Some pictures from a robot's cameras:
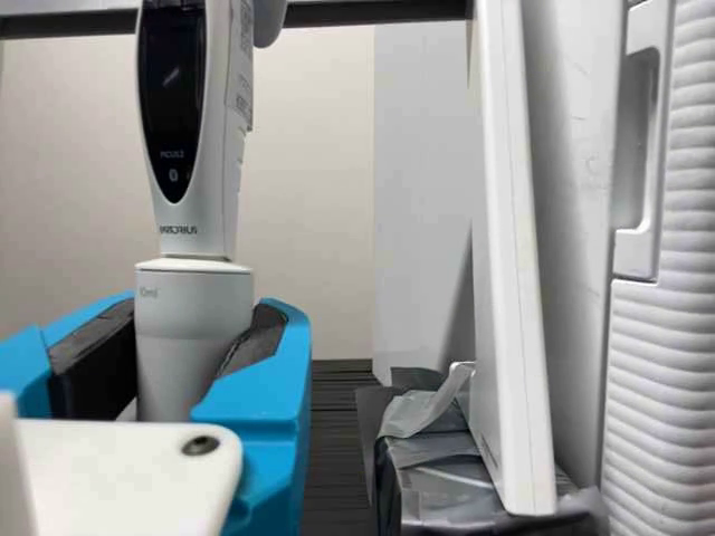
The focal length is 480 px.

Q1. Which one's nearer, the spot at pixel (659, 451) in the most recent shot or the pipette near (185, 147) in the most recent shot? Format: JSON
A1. {"value": "pipette near (185, 147) in the most recent shot"}

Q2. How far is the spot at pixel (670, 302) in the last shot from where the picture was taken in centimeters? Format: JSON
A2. {"value_cm": 19.0}

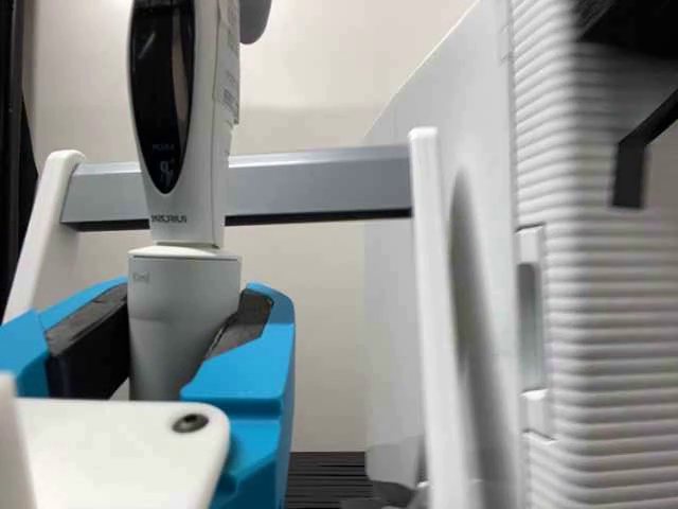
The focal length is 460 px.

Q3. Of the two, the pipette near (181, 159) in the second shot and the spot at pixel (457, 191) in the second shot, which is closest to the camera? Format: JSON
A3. {"value": "pipette near (181, 159) in the second shot"}

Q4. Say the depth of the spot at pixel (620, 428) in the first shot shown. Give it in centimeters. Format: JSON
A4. {"value_cm": 21.6}

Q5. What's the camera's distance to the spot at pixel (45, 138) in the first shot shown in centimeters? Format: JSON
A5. {"value_cm": 91.8}

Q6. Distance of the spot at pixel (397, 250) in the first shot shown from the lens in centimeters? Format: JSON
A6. {"value_cm": 49.3}

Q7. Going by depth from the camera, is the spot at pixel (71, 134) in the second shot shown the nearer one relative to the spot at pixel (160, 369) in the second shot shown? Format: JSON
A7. {"value": false}

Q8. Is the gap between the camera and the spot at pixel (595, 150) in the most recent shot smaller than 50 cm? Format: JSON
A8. {"value": true}

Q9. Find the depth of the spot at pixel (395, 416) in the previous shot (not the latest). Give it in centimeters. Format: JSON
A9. {"value_cm": 27.8}

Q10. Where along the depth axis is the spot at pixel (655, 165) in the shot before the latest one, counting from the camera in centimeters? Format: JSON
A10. {"value_cm": 19.1}

